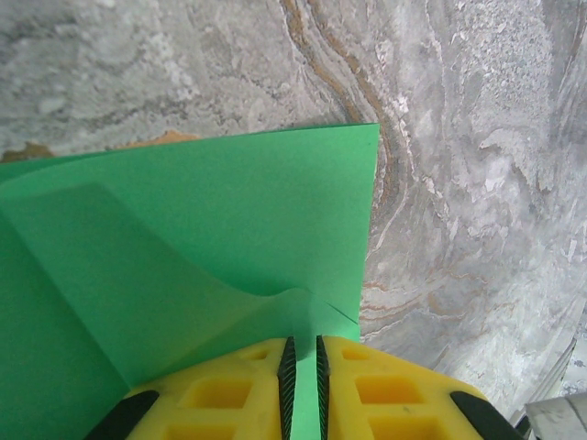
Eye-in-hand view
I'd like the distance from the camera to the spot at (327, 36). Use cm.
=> 7.3 cm
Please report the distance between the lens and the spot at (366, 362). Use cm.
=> 7.4 cm
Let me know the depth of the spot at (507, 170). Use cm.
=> 16.0 cm
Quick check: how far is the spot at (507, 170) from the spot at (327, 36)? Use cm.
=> 12.5 cm
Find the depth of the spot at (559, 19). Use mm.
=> 150 mm
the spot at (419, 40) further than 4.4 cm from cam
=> yes
